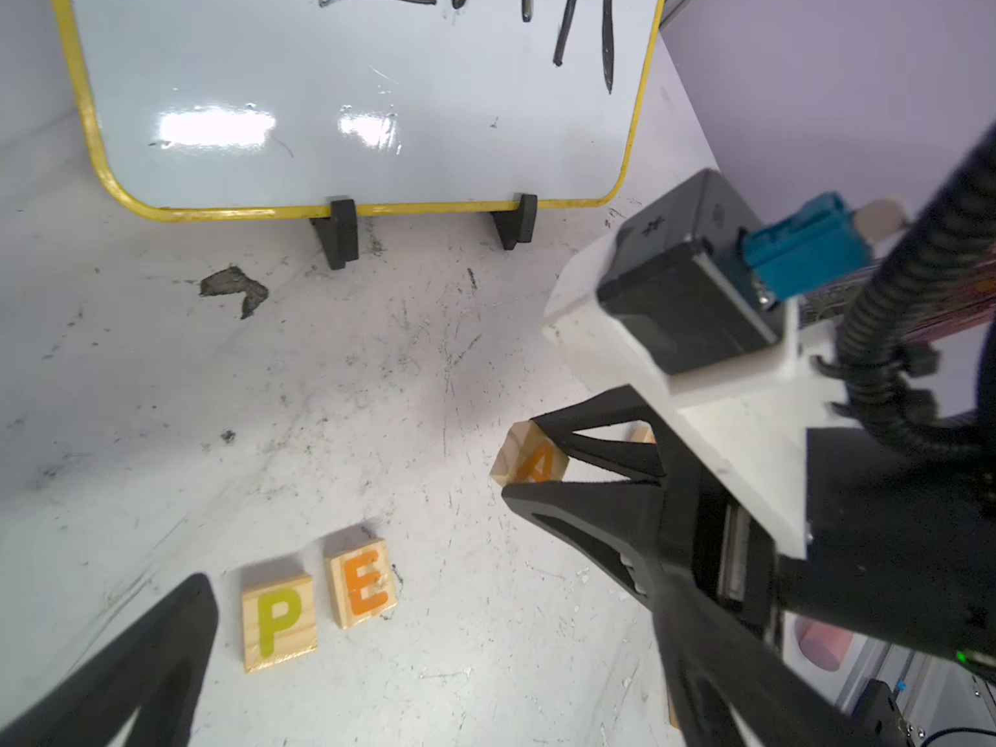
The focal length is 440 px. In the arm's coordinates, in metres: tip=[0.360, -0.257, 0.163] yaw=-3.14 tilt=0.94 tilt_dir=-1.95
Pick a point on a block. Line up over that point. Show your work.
Block: at (279, 608)
Going straight down, the gripper lands at: (308, 565)
Error right in the picture ≈ -0.013 m
Error up in the picture ≈ -0.015 m
Picture right, in the arm's axes = (cos(yaw), sin(yaw)) = (cos(-3.14), sin(-3.14)) = (-1.000, -0.002)
Picture up, in the arm's axes = (-sin(yaw), cos(yaw)) = (0.002, -1.000)
Move = error right × picture right + error up × picture up = -0.013 × (-1.000, -0.002) + (-0.015) × (0.002, -1.000) = (0.013, 0.015) m
New position = tip + move = (0.360, -0.257) + (0.013, 0.015) = (0.373, -0.242) m
Length of the move = √(0.013² + 0.015²) = 0.01985 m
Already lined up (within 0.02 m)? 0.01985 < 0.02, so yes
